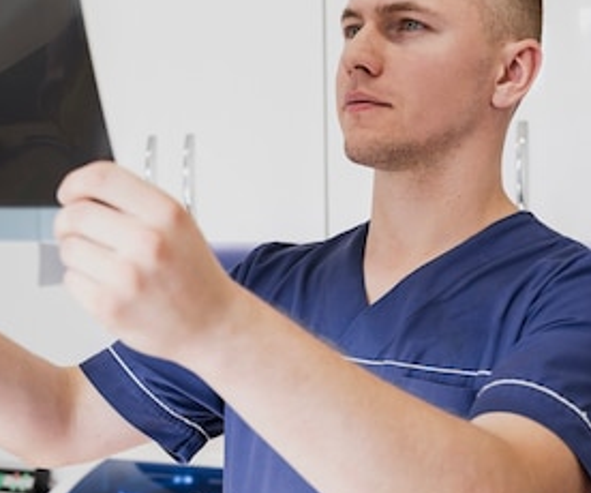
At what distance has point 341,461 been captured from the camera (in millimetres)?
872

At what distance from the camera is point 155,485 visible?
2643 millimetres

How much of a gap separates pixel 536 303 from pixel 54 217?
1.70 feet

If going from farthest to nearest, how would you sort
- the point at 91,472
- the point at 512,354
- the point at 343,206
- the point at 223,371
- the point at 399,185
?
the point at 91,472 > the point at 343,206 > the point at 399,185 > the point at 512,354 > the point at 223,371

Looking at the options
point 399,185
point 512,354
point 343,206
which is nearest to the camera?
point 512,354

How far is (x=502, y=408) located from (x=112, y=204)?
1.34ft

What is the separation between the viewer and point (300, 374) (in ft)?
2.80

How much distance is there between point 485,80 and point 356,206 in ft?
2.95

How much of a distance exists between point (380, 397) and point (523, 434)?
207mm

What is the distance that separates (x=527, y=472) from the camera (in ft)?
3.29

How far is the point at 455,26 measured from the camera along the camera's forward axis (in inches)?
54.3

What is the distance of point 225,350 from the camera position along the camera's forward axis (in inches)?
33.0

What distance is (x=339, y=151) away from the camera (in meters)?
2.28

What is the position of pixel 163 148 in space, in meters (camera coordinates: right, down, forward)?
(-0.22, -0.16, 2.37)

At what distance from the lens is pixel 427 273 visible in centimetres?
134

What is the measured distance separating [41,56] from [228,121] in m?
1.46

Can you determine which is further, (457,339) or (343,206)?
(343,206)

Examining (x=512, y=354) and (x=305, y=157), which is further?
(x=305, y=157)

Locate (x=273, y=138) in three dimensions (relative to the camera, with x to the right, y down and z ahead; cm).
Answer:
(-4, -18, 232)

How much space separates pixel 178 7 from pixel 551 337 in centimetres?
134

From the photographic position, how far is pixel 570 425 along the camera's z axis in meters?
1.08

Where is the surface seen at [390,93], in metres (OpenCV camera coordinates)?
(0.09, -0.15, 1.34)

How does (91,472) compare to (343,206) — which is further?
(91,472)
